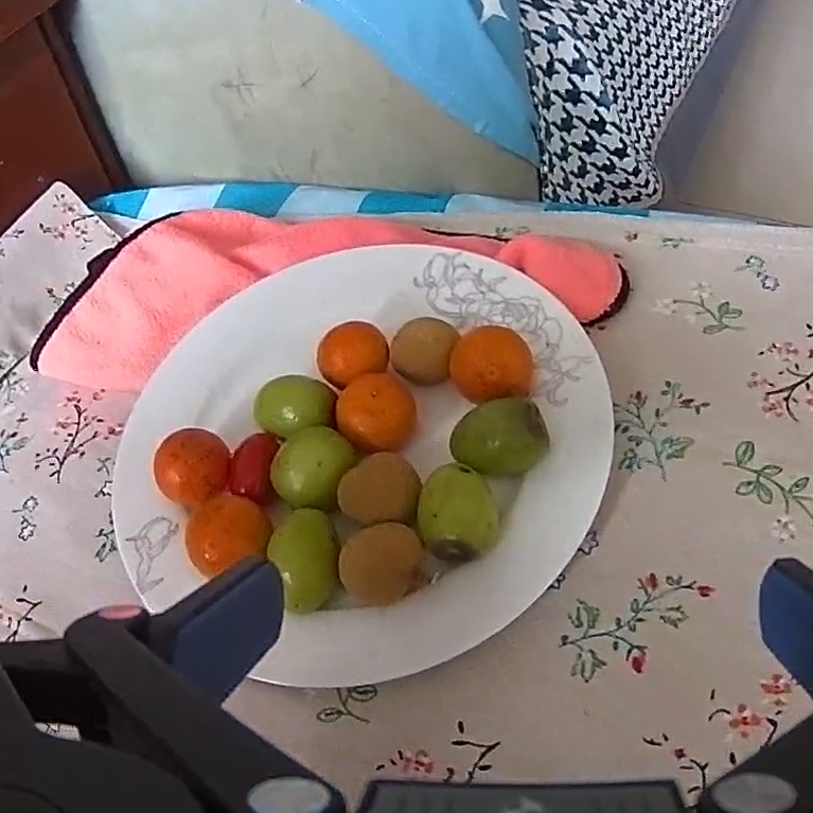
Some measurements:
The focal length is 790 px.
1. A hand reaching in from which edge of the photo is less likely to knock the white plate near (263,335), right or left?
right
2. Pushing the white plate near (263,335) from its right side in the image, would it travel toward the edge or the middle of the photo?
the edge
